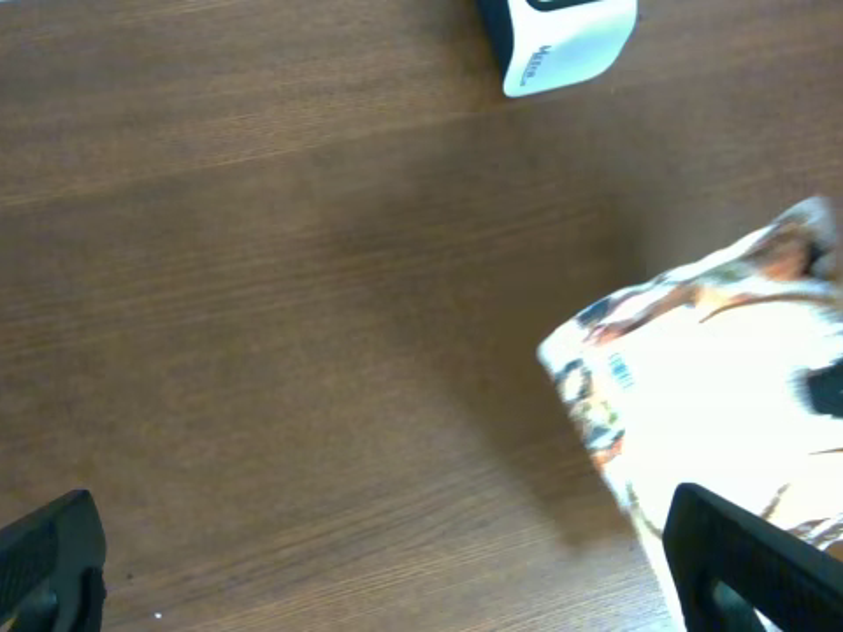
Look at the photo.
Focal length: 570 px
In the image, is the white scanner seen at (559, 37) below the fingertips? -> No.
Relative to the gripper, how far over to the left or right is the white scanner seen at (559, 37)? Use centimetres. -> It's 11 cm right.
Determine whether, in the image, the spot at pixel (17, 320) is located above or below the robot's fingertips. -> The spot at pixel (17, 320) appears above the robot's fingertips in the image.
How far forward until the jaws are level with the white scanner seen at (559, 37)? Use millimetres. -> About 344 mm along the axis.
